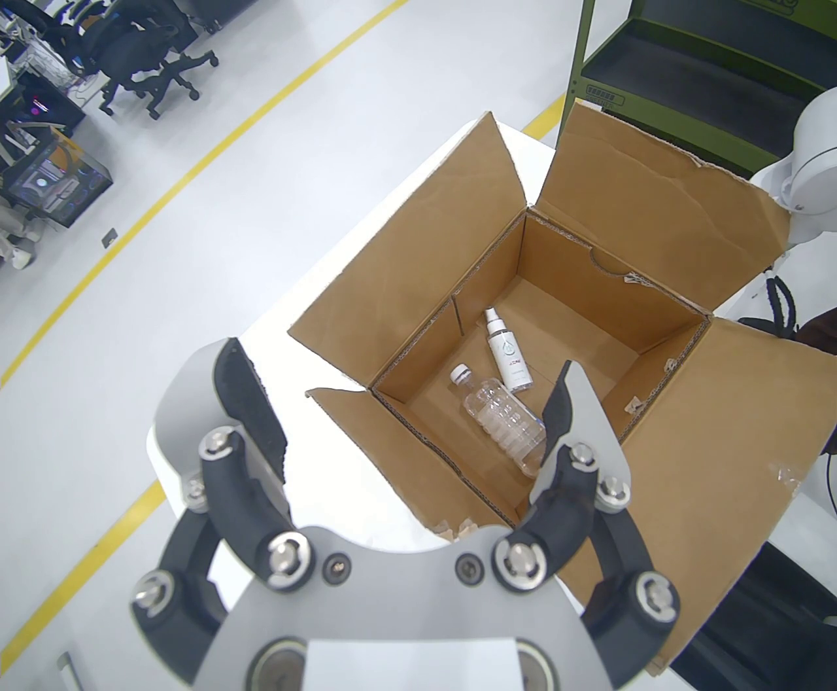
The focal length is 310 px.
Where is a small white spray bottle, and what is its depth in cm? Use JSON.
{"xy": [507, 353], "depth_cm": 46.0}
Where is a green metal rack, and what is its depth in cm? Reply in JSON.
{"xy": [694, 80], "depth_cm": 76.2}
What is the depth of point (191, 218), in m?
1.713
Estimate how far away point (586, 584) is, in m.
0.247
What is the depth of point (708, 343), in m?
0.294
